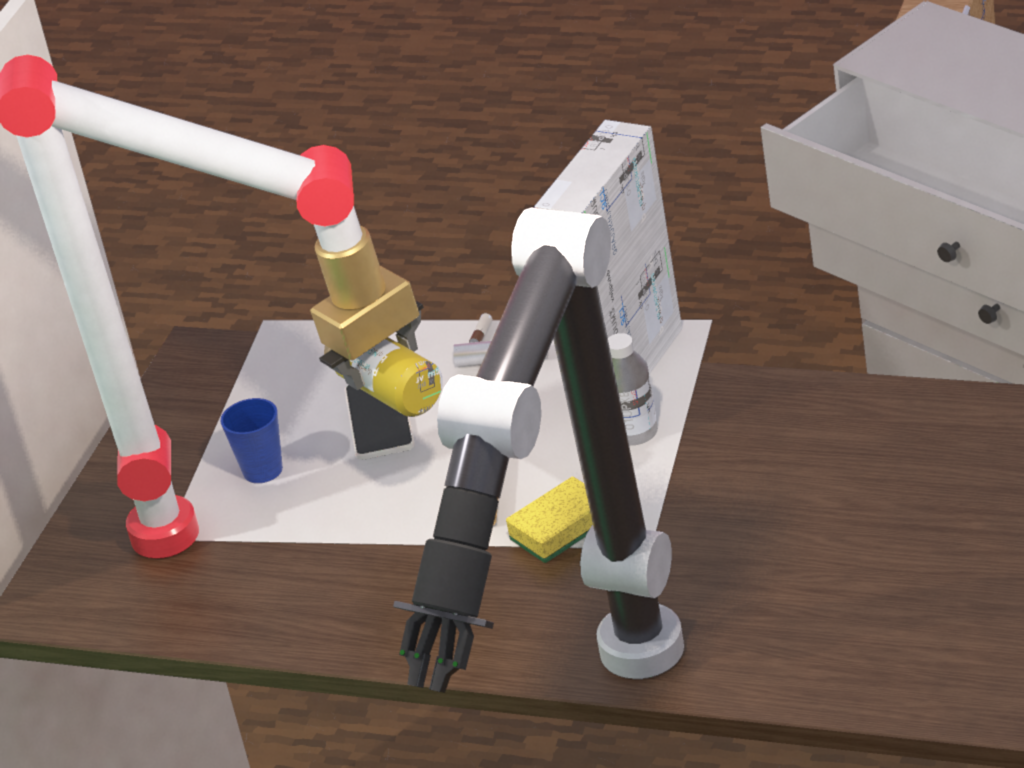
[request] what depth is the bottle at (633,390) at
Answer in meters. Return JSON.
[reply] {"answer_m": 3.59}
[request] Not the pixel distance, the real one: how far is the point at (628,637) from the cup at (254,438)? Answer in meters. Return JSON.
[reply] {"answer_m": 0.56}
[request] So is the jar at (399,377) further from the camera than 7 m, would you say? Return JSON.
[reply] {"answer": false}
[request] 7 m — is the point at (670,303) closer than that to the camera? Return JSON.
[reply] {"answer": true}
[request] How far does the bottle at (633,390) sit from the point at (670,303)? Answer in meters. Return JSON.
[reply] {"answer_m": 0.20}
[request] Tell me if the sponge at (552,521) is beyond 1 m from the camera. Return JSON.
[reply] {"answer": true}
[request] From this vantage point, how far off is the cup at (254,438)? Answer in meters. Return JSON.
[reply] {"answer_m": 3.64}
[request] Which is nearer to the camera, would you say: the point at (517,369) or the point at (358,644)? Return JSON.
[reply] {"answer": "point at (517,369)"}
